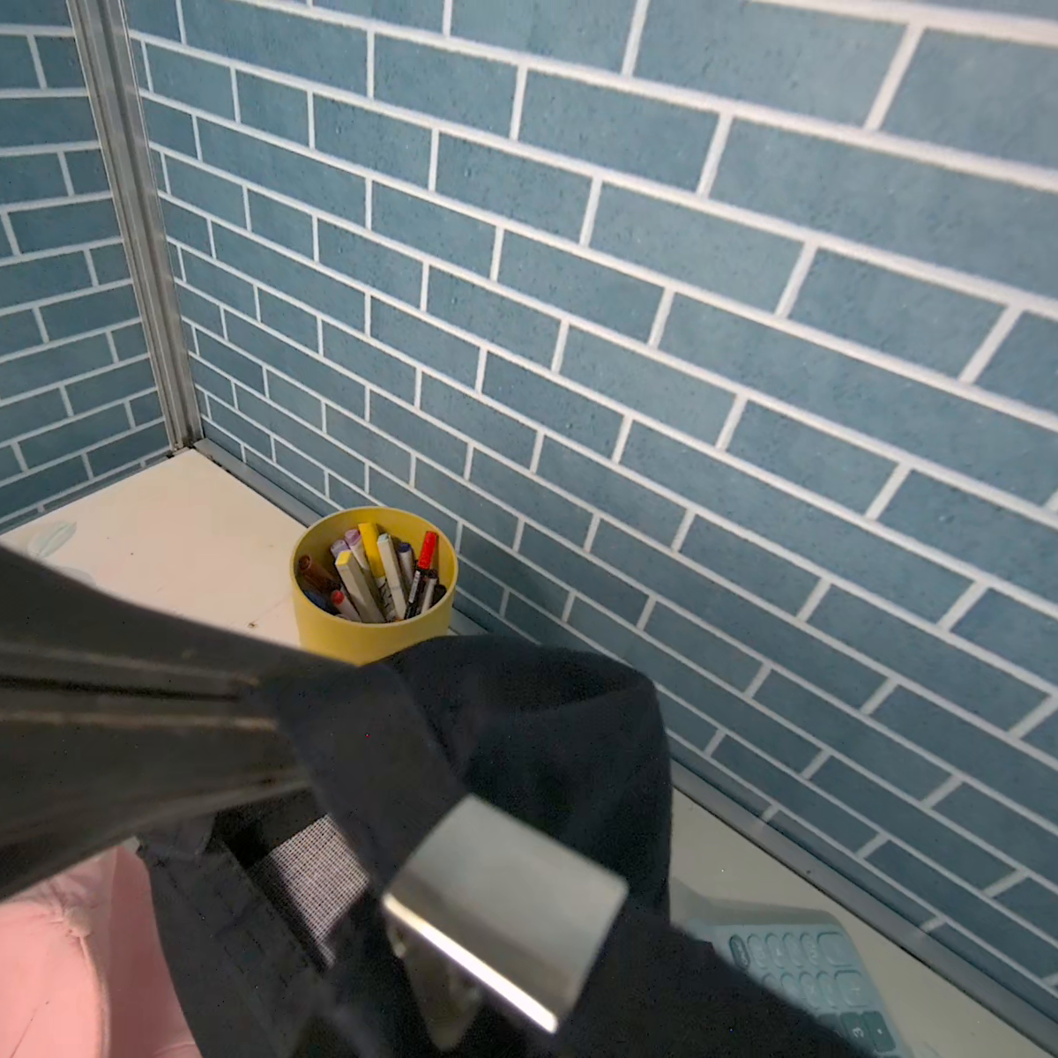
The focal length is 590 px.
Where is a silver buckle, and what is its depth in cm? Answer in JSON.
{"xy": [506, 903], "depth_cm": 6.2}
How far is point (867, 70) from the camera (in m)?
0.268
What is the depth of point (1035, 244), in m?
0.261
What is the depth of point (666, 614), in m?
0.469
